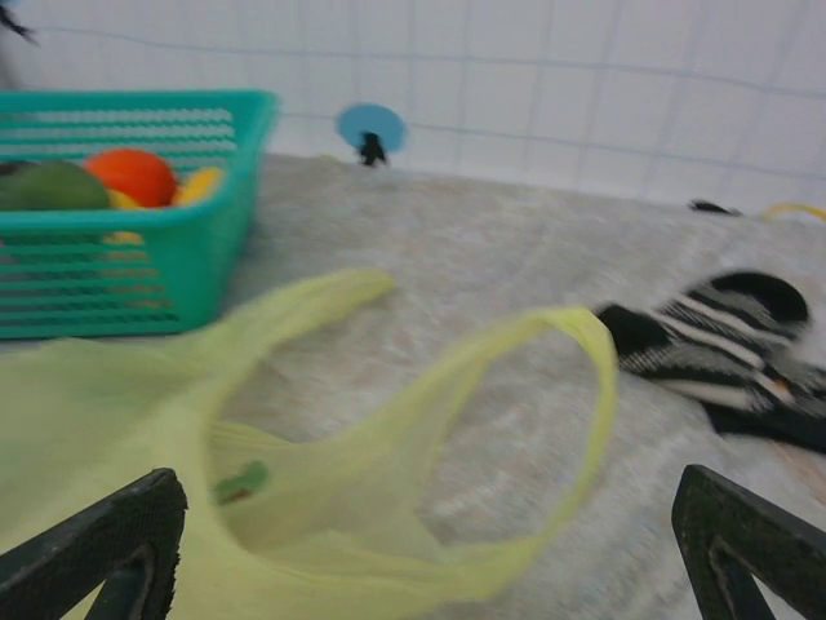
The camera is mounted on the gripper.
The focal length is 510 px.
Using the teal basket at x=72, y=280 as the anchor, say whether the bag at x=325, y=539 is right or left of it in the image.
Right
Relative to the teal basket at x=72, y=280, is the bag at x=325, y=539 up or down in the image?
Down
